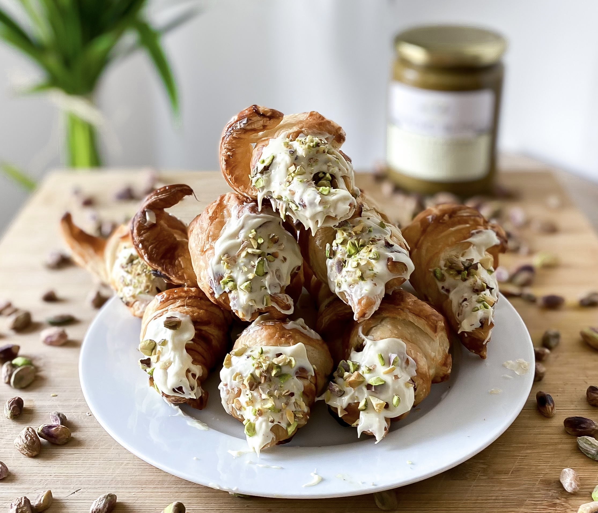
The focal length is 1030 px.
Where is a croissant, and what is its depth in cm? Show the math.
Pixel: (458, 268)
Edges: (440, 205), (483, 358)
Apparent size = √((483 − 440)² + (358 − 205)²) = 159 px
Physical size ≈ 7.0 cm
Distance from the camera = focal length × physical size ÷ apparent size = 1030 × 7.0 ÷ 159 = 45.3 cm
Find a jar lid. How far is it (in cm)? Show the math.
Pixel: (450, 45)
Edges: (394, 44), (506, 48)
Apparent size = √((506 − 394)² + (48 − 44)²) = 112 px
Physical size ≈ 6.8 cm
Distance from the camera = focal length × physical size ÷ apparent size = 1030 × 6.8 ÷ 112 = 62.5 cm
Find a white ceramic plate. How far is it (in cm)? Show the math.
Pixel: (323, 437)
Edges: (89, 408), (509, 423)
Apparent size = √((509 − 89)² + (423 − 408)²) = 420 px
Physical size ≈ 16.8 cm
Distance from the camera = focal length × physical size ÷ apparent size = 1030 × 16.8 ÷ 420 = 41.2 cm
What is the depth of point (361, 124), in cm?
87.2
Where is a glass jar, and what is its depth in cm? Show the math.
Pixel: (445, 109)
Edges: (438, 191), (452, 26)
Apparent size = √((452 − 438)² + (191 − 26)²) = 166 px
Physical size ≈ 10.4 cm
Distance from the camera = focal length × physical size ÷ apparent size = 1030 × 10.4 ÷ 166 = 64.5 cm
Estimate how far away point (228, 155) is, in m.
0.42
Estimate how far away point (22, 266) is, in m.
0.59
